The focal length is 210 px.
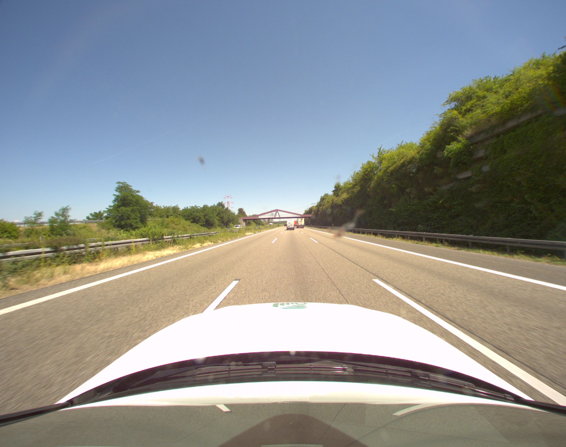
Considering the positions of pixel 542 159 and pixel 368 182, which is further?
pixel 368 182

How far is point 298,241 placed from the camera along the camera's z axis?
19.0 meters

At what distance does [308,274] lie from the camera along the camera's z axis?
631cm

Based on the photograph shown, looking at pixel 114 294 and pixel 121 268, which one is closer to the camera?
pixel 114 294

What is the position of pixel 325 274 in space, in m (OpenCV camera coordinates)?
(1.15, 1.53, 6.36)

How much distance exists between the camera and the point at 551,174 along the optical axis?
10.2 meters

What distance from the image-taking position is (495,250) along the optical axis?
11025 millimetres

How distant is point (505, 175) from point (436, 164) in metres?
7.19

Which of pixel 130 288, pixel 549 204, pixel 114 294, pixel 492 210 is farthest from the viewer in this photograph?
pixel 492 210

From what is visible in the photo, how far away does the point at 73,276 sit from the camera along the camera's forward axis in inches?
253

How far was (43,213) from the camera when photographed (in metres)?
32.4

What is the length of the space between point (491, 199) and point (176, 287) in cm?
1769

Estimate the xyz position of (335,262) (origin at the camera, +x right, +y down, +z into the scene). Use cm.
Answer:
(189, 154, 825)

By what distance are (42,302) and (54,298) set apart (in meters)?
0.23

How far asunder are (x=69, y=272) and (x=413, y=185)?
1030 inches

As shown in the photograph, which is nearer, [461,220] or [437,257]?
[437,257]

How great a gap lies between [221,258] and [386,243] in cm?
1152

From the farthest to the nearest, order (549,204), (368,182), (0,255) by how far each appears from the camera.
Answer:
(368,182) → (549,204) → (0,255)

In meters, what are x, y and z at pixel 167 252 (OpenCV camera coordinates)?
(-6.55, 1.66, 11.63)

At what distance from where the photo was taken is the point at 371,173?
121ft

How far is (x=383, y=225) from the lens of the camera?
2729 centimetres

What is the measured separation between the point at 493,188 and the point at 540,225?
3637 mm

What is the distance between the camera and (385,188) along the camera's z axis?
2930 cm
